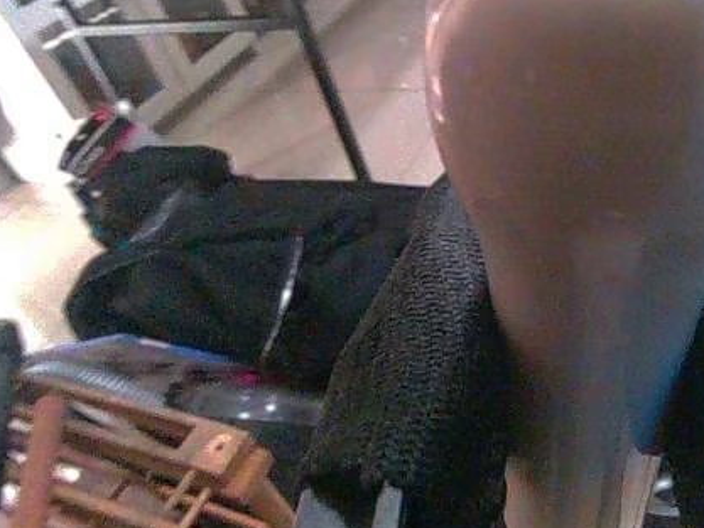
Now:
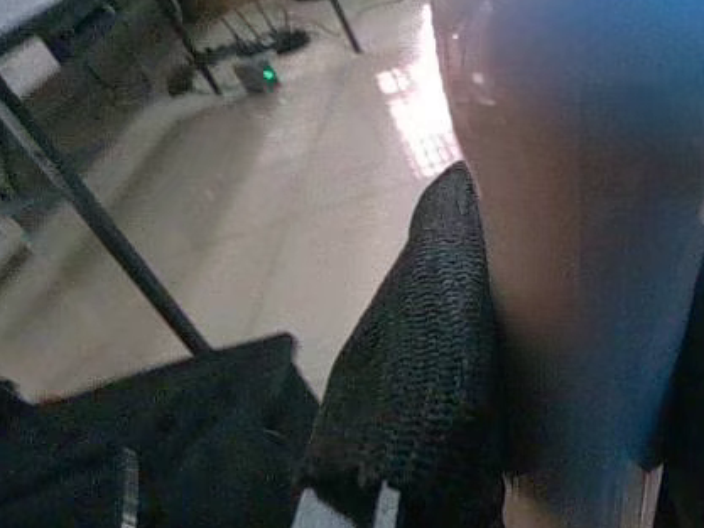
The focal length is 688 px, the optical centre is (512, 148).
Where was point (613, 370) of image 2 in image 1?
on the gripper
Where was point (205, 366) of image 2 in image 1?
[362, 190]
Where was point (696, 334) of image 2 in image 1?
on the gripper
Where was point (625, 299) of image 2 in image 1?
on the gripper
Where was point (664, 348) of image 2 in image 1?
on the gripper
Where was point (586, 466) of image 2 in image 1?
on the gripper
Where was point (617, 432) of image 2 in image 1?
on the gripper
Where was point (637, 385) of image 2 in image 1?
on the gripper
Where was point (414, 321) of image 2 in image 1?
on the gripper
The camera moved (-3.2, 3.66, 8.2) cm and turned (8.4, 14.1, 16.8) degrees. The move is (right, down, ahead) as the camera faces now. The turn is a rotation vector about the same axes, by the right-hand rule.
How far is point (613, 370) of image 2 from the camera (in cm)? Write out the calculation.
In image 1: it moves with the camera, so can't triangulate
Estimated depth: about 6.2 cm
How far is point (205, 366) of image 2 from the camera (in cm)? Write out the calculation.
In image 1: (362, 190)
Lens distortion: small
Without the rotation = (362, 190) rotated by (-8.4, -14.1, -16.8) degrees = (204, 374)
Disparity in y = 374 - 366 = 8 px, too small to triangulate
Estimated depth: about 87.8 cm
